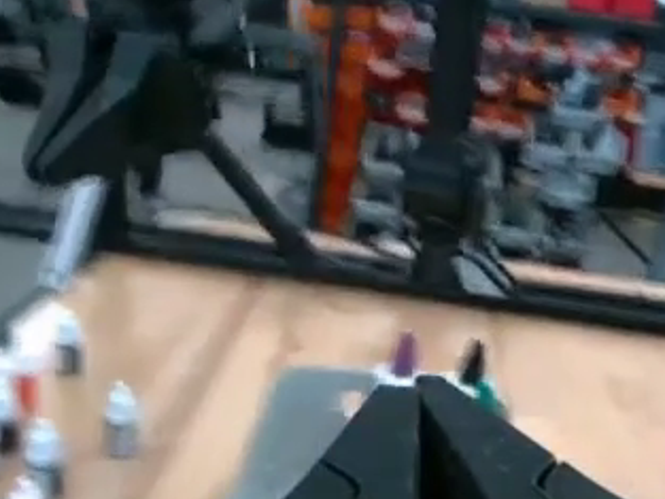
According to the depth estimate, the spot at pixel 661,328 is 728 mm from the camera.
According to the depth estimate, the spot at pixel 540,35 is 2227 mm from the camera.
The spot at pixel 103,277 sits 709 mm from the camera.
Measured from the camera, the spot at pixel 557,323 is 730 mm away.
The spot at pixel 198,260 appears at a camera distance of 765 mm.
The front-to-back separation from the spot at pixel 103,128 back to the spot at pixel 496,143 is 2023 mm.
